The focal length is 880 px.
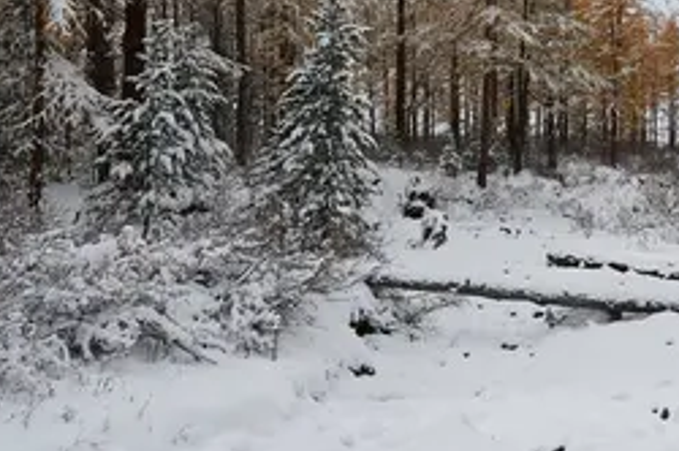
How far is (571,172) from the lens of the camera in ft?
89.5

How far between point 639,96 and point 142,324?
37743 mm

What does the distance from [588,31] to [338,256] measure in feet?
58.0

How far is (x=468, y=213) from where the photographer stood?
19884mm

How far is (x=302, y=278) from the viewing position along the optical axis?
9766mm

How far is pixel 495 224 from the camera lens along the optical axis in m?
18.1

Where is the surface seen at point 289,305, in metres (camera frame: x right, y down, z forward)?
(-0.51, 0.83, 9.66)

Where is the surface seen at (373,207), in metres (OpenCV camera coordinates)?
(0.68, -0.37, 17.01)

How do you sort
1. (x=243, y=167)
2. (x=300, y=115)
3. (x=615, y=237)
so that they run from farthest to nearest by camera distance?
1. (x=243, y=167)
2. (x=615, y=237)
3. (x=300, y=115)

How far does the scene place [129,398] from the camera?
7.36 metres

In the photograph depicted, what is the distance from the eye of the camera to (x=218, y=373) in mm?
8170

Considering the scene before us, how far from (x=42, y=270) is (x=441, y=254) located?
273 inches

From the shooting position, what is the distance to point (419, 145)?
28997mm

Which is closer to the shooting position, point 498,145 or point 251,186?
point 251,186

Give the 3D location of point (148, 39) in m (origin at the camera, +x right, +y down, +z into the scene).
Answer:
(-2.72, -2.68, 12.62)

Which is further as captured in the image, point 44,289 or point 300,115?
point 300,115

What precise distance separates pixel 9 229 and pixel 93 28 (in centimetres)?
663

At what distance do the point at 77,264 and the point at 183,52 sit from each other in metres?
7.01

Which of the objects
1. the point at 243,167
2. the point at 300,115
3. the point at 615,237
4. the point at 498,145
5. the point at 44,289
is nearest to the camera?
the point at 44,289

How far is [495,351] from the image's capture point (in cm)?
1060

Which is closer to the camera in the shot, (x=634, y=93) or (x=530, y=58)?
(x=530, y=58)

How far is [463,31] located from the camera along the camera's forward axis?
23898mm

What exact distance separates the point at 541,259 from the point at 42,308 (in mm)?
7958
